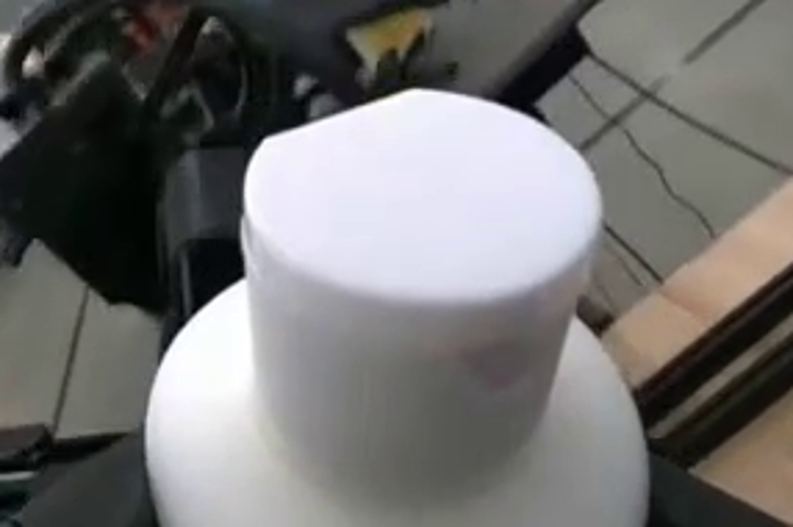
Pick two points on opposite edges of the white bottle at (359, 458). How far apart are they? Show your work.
Real size: about 4.6 cm
Opposite edges: (153, 495), (634, 410)
Size in pixels = sqrt((634 - 153)^2 + (495 - 410)^2) = 488 px
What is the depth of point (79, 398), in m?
4.05
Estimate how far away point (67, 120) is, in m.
0.26
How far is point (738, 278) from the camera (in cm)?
68.3
